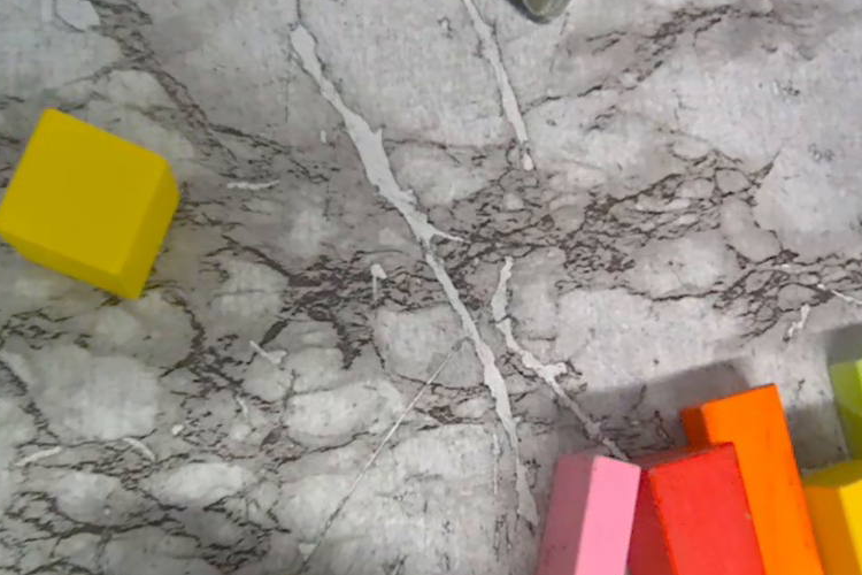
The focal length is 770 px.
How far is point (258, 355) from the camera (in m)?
0.21
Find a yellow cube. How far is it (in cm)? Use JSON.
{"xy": [92, 193], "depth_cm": 17.9}
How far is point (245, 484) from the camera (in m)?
0.21
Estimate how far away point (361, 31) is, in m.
0.23
